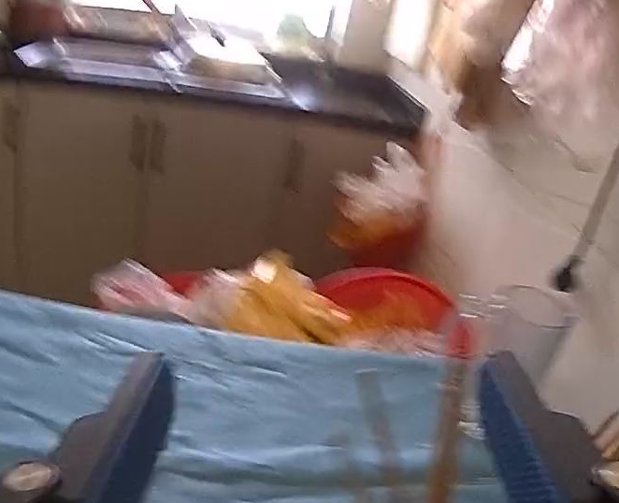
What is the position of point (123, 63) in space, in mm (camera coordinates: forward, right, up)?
(1538, -541, 536)

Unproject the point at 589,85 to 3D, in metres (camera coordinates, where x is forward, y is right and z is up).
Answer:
(0.663, 0.365, 0.212)

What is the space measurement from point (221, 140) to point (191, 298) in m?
0.61

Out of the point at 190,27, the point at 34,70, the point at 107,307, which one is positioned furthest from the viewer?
the point at 190,27

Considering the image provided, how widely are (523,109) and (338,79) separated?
3.289ft

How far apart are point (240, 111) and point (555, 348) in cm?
110.1

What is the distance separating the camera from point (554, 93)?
2.226 feet

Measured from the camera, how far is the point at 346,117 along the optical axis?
4.795ft

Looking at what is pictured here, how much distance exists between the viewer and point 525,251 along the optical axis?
2.971ft

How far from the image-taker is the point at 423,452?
525mm

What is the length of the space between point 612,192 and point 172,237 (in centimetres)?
117.4

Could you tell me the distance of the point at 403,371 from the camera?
2.105 feet

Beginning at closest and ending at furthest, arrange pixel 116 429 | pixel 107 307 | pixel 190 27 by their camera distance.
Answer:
1. pixel 116 429
2. pixel 107 307
3. pixel 190 27

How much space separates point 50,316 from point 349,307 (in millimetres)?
599

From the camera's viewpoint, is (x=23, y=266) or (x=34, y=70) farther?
(x=23, y=266)

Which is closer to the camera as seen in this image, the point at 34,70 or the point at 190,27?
the point at 34,70

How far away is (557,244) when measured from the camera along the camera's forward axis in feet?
2.65

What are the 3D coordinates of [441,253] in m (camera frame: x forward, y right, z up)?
(1.248, 0.291, -0.007)

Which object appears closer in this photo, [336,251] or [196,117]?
[196,117]

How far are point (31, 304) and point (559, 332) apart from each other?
1.828 ft

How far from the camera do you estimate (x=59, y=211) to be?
150.2 cm

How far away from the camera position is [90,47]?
1.69 m

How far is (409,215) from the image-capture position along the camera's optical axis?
1342 mm
